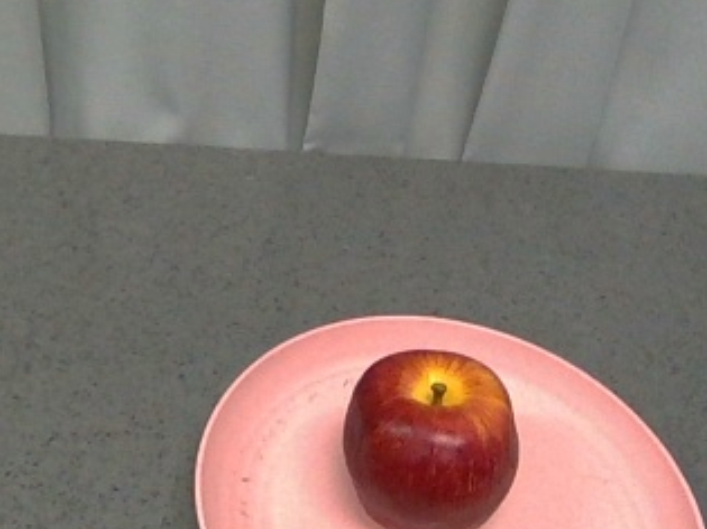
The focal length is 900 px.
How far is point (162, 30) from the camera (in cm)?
66.1
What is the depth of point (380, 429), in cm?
37.4
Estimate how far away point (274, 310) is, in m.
0.542
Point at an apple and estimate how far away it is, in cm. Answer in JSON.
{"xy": [432, 435], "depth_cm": 36.5}
